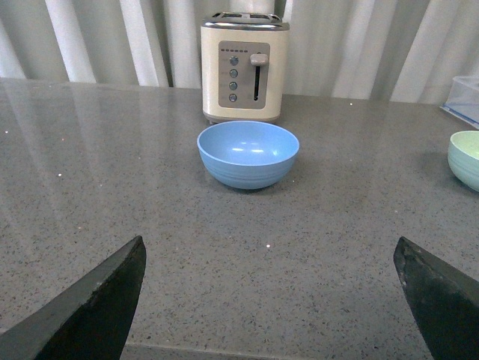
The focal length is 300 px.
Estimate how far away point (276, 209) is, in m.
0.360
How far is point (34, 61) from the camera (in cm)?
78.0
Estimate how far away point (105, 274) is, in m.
0.077
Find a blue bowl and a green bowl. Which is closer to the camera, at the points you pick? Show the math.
Blue bowl: at (248, 154), depth ≈ 46.0 cm
Green bowl: at (465, 159), depth ≈ 38.9 cm
Depths: 38.9 < 46.0
Closer: green bowl
